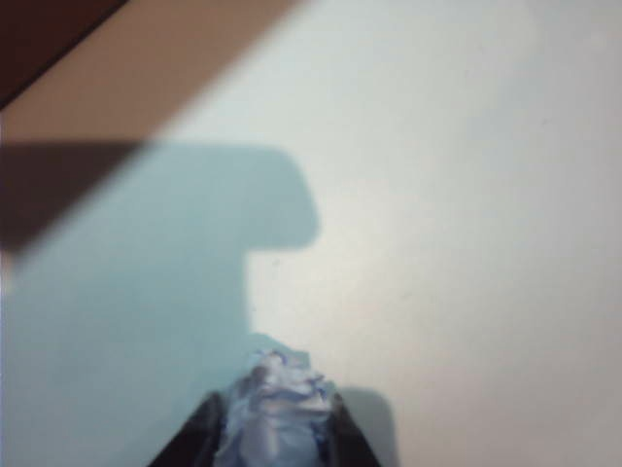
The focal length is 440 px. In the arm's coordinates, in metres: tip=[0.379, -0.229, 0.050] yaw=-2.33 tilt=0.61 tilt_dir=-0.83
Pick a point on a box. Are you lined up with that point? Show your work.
Box: at (58, 88)
Where the gripper would land if lowered straight down: (276, 409)
Offset right in the picture: about -0.054 m
Offset up in the picture: about 0.071 m
Picture right, in the arm's axes = (cos(yaw), sin(yaw)) = (cos(-2.33), sin(-2.33)) = (-0.688, -0.725)
Picture up, in the arm's axes = (-sin(yaw), cos(yaw)) = (0.725, -0.688)
Move = offset right * picture right + offset up * picture up = -0.054 * (-0.688, -0.725) + 0.071 * (0.725, -0.688) = (0.089, -0.010) m
Goal = tip + move = (0.379, -0.229) + (0.089, -0.010) = (0.468, -0.239) m
Distance to move = sqrt(0.089^2 + (-0.010)^2) = 0.090 m
Lined up (within 0.02 m)? 0.090 >= 0.02, so no
